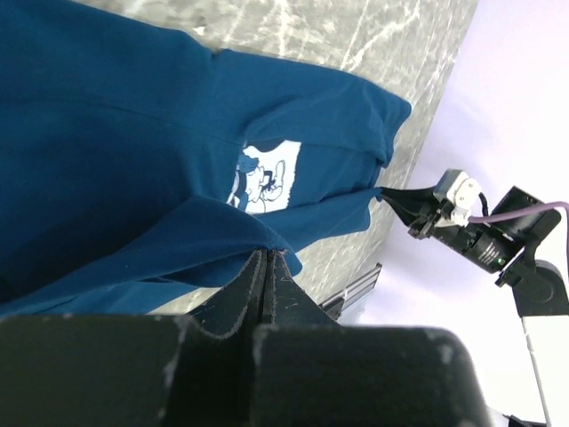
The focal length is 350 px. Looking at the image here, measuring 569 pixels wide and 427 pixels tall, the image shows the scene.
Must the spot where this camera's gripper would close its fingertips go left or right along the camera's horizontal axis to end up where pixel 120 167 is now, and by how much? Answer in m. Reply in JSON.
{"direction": "left", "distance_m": 0.109}

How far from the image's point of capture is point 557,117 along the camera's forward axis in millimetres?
613

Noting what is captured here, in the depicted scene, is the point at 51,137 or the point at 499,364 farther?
the point at 499,364

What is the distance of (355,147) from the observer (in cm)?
47.7

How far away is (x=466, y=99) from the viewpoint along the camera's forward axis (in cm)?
69.6

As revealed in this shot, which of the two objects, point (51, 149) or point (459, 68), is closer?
point (51, 149)

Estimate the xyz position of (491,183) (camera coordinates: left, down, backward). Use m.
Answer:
(-0.419, -0.065, -0.695)

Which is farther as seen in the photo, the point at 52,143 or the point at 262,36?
the point at 262,36

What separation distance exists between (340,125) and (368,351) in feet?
1.385

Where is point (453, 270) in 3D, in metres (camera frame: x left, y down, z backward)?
(-0.384, 0.124, -0.779)

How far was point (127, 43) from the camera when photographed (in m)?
0.210

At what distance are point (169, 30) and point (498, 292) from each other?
78.6 cm

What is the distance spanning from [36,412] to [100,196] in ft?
0.791

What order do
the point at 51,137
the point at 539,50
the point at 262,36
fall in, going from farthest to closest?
the point at 539,50 → the point at 262,36 → the point at 51,137

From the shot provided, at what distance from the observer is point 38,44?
0.579 feet

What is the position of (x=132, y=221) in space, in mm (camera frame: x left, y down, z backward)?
(118, 4, -272)

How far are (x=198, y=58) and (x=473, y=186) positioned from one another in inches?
14.10

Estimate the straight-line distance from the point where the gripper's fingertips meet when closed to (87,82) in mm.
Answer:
154

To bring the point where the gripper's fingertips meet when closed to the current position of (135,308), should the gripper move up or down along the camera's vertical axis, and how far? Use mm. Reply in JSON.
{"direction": "down", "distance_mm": 63}

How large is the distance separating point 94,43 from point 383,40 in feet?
1.193

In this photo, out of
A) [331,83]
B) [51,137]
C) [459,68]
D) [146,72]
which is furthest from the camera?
[459,68]

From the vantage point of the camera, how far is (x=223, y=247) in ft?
0.642

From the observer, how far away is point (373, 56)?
1.447ft

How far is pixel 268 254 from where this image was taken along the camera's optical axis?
13.5 centimetres

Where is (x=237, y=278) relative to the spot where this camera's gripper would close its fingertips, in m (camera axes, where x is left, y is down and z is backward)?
(0.008, 0.001, 0.043)

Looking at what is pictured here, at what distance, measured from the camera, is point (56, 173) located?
213mm

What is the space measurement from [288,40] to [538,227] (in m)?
0.396
